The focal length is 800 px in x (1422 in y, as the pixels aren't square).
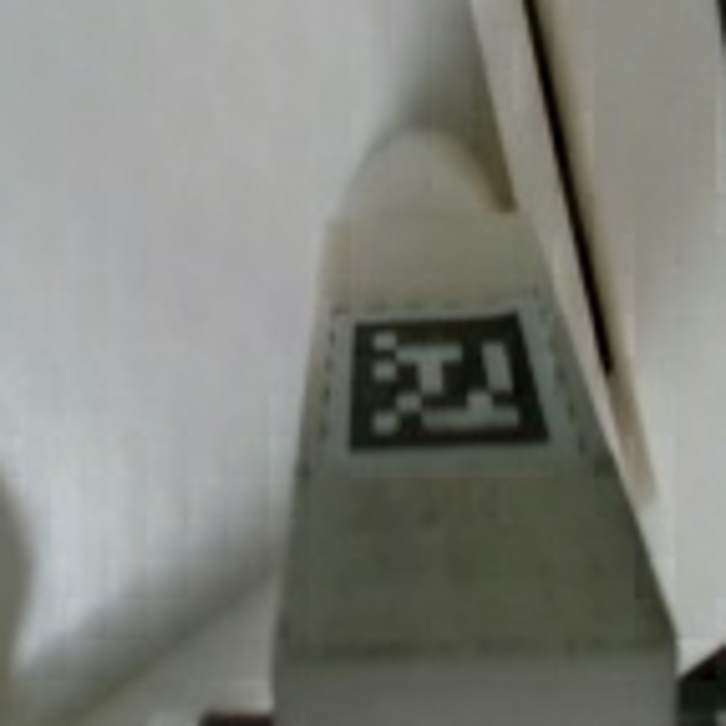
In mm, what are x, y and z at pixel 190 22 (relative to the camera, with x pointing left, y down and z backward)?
(29, -32, -136)

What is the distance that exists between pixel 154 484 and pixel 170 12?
5.0 centimetres

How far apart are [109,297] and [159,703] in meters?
0.044

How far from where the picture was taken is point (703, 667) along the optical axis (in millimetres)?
163

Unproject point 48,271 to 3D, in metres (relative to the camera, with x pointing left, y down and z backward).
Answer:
(0.056, -0.009, -0.146)

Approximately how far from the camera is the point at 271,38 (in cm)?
13.6

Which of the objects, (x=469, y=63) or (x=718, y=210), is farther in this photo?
(x=469, y=63)

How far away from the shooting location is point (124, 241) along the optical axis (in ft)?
0.474

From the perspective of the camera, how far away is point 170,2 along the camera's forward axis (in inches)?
5.34

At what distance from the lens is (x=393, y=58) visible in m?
0.136

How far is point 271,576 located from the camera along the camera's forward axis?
0.518ft

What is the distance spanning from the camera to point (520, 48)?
11.2 cm

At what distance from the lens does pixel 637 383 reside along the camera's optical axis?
0.401 ft

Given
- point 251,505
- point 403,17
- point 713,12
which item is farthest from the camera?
point 251,505

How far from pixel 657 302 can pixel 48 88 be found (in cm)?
10.2

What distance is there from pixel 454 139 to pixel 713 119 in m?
0.042

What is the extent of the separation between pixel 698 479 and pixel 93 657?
11.5 centimetres

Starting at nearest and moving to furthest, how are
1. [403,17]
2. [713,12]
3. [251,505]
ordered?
[713,12] < [403,17] < [251,505]

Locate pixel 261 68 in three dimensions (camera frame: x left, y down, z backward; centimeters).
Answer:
(1.7, -2.8, -13.7)

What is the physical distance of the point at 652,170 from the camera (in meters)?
0.115

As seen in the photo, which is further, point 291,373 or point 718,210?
point 291,373

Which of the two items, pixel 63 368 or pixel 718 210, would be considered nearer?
pixel 718 210

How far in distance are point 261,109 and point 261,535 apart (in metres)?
0.047
